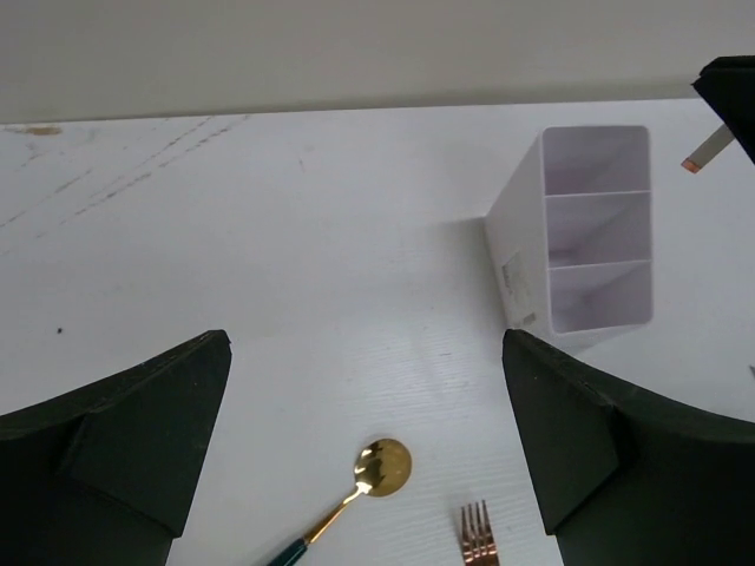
Query: What depth would a depth sensor at the camera report for the fork located at (478,545)?
Result: Close to 14.1 inches.
Query: How much further along its pointing direction must the tool tip go to reach the level of the gold spoon located at (383,462)?
Result: I'd say 1.7 inches.
Query: How far in the gripper's pointing direction does the white organiser located at (568,224) lie beyond the fingertips?
Result: The white organiser located at (568,224) is 8.3 inches ahead.
Query: Could you tell me how far to the left or right the white organiser located at (568,224) is from the fingers?
Result: Probably 6.6 inches right.
